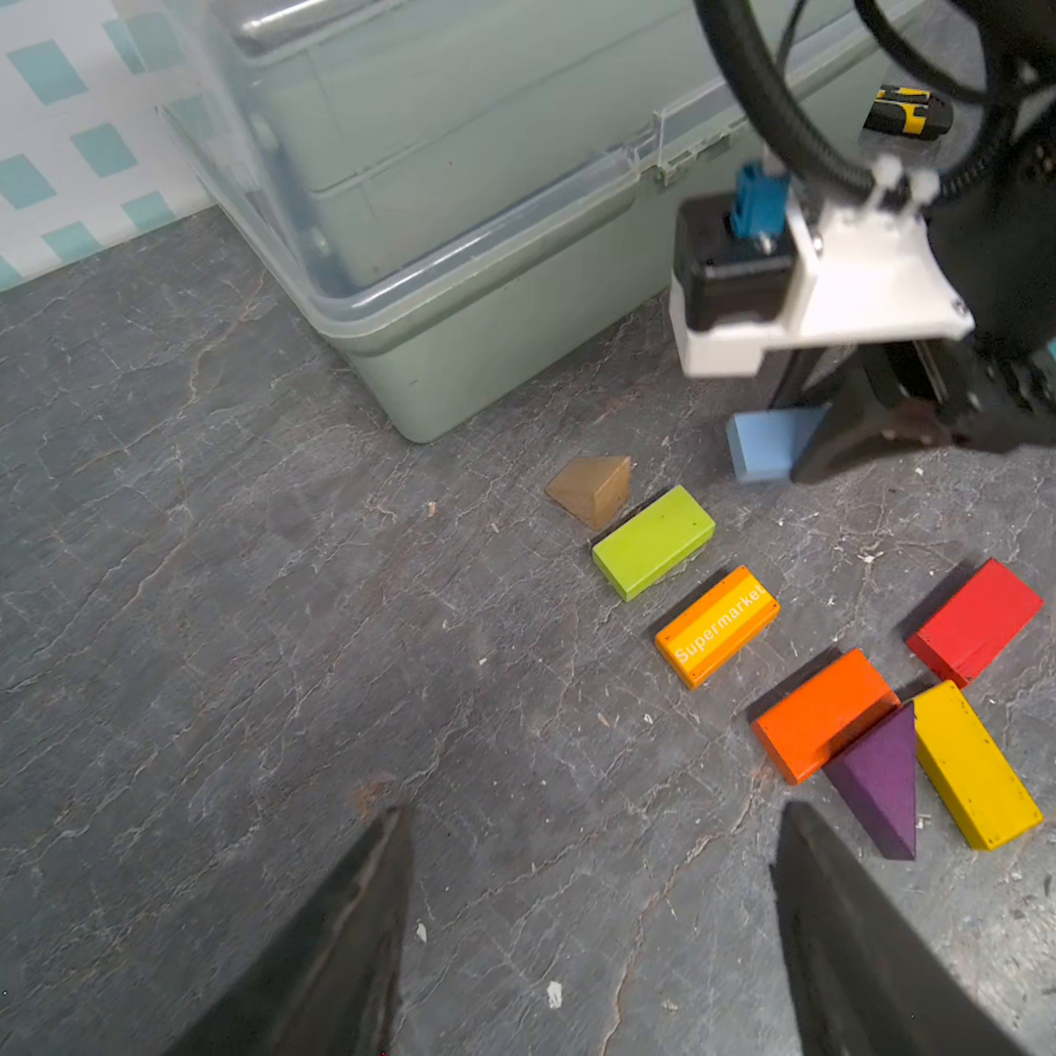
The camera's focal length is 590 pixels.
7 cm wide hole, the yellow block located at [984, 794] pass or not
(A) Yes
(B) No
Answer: A
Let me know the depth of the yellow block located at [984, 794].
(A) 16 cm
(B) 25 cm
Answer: B
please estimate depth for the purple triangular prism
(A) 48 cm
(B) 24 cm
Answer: B
